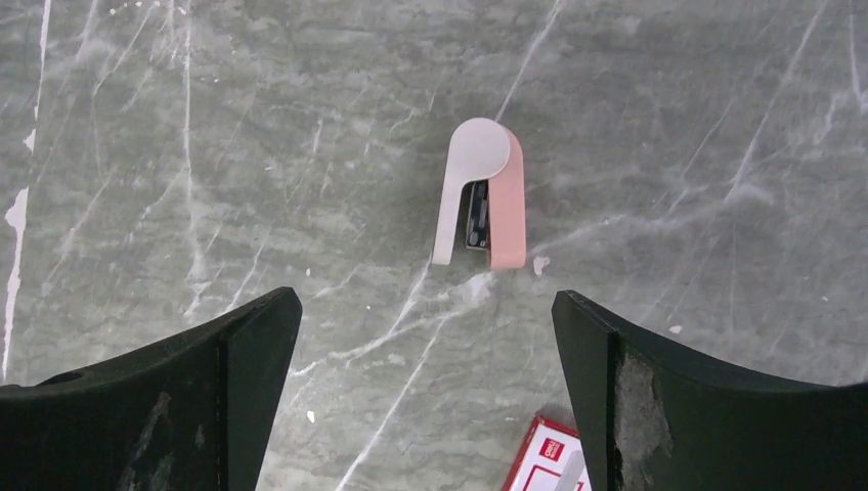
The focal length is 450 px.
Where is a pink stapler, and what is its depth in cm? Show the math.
Location: (483, 159)
Edge pixels: (479, 249), (489, 120)
Size in the image = √((489 - 479)² + (249 - 120)²) = 129 px
Real size ≈ 5.7 cm
Depth = focal length × real size / size in the image = 450 × 5.7 / 129 = 19.9 cm
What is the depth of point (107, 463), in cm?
6.5
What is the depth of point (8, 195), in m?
0.22
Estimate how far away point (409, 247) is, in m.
0.22
